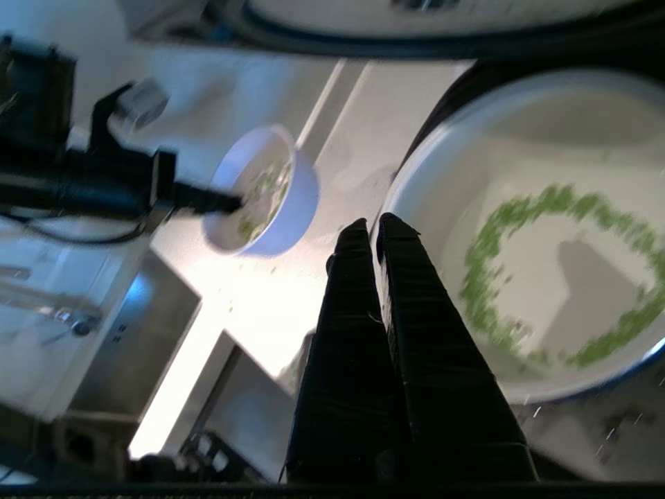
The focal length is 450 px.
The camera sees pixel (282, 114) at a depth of 740 mm.
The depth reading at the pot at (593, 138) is 321 mm.
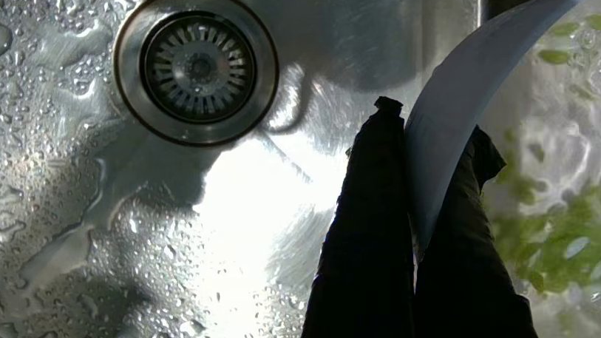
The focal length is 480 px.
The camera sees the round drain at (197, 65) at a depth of 374 mm.
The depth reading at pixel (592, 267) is 149 mm.
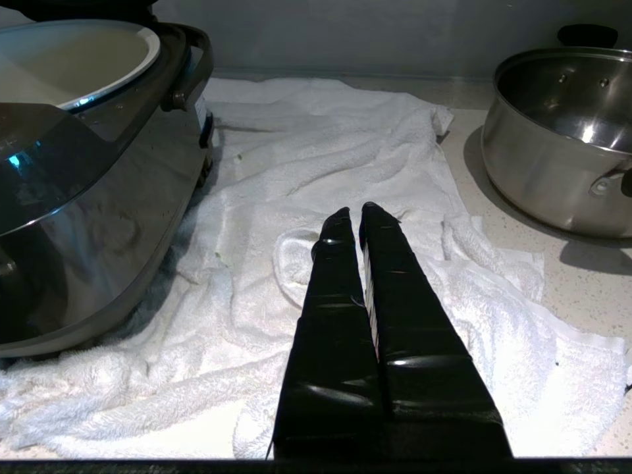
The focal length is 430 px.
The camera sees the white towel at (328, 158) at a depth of 476 mm.
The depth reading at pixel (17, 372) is 296 mm.
